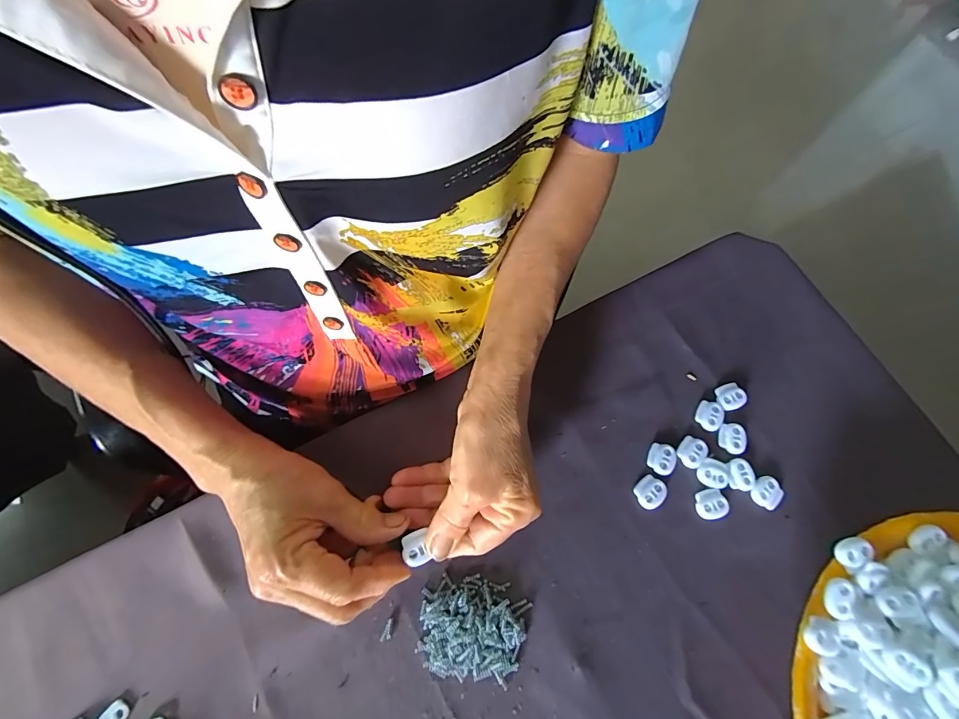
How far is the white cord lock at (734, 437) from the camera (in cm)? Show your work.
Opposite edges: (732, 423), (732, 454)
Physical span ≈ 2.4 cm
Span in pixels = 454 - 423 = 31 px
Focal length ≈ 420 px
Depth = focal length × physical span / span in pixels = 420 × 2.4 / 31 = 32.5 cm
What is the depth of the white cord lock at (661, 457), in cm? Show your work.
Opposite edges: (661, 443), (661, 476)
Physical span ≈ 2.3 cm
Span in pixels = 476 - 443 = 33 px
Depth = focal length × physical span / span in pixels = 420 × 2.3 / 33 = 29.3 cm
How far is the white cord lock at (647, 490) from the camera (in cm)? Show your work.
Opposite edges: (638, 504), (662, 480)
Physical span ≈ 2.3 cm
Span in pixels = √((662 - 638)² + (504 - 480)²) = 34 px
Depth = focal length × physical span / span in pixels = 420 × 2.3 / 34 = 28.4 cm
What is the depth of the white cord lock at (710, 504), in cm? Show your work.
Opposite edges: (694, 504), (729, 504)
Physical span ≈ 2.4 cm
Span in pixels = 729 - 694 = 35 px
Depth = focal length × physical span / span in pixels = 420 × 2.4 / 35 = 28.8 cm
